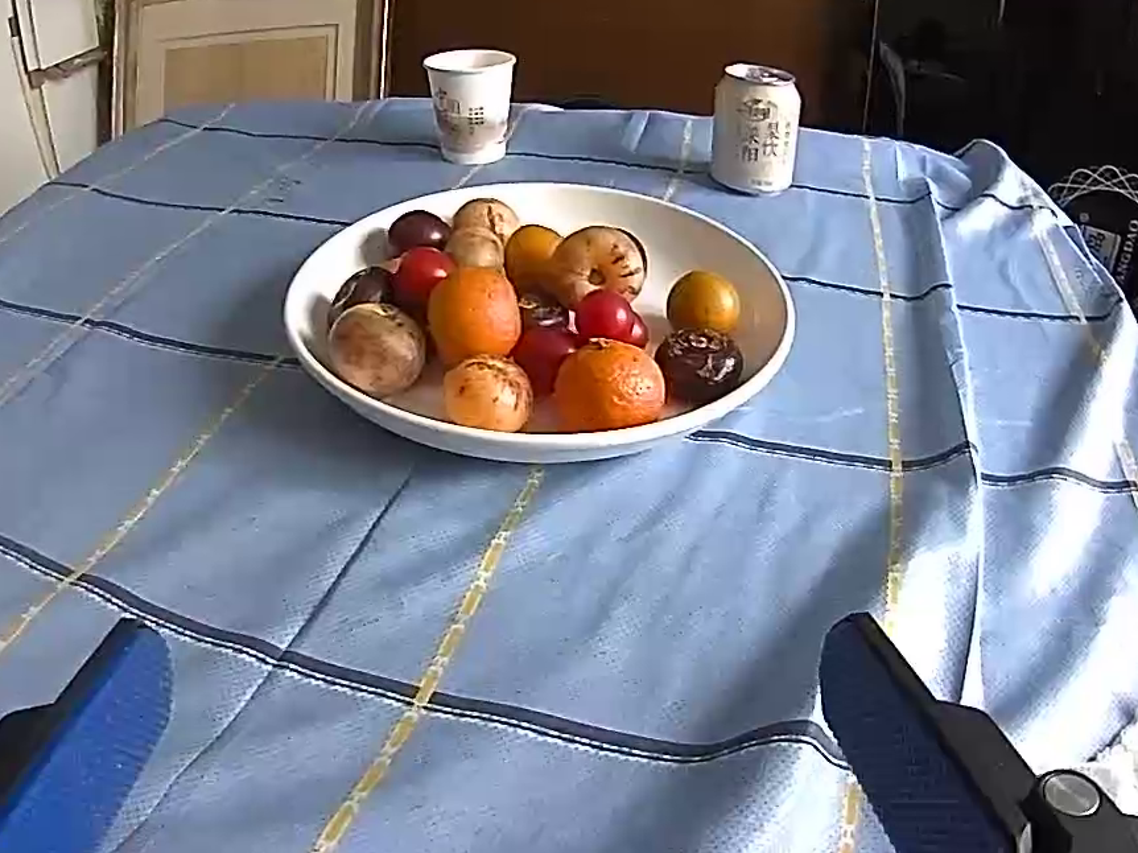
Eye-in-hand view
[request] Adding atmospheric haze in post, where far objects fade toward gray, which of the paper cup or the dark brown fruit at (702,362) would keep more of its original color?
[reply] the dark brown fruit
[request] Seen by the camera, which item is not farther left, the paper cup or the dark brown fruit at (702,362)?
[reply] the dark brown fruit
[request] The gripper is over the dark brown fruit at (702,362) and must go to the paper cup. Which way across the image should it move, left or right?
[reply] left
[request] In image coordinates where y increases downward, which object has the smaller y value: the dark brown fruit at (702,362) or the paper cup?
[reply] the paper cup
[request] If the photo were rotated 90 degrees clockwise, which would be further left: the dark brown fruit at (702,362) or the paper cup?
[reply] the dark brown fruit
[request] If a fog effect that thickens with distance were added to this image, which of the paper cup or the dark brown fruit at (702,362) would look more washed out?
[reply] the paper cup
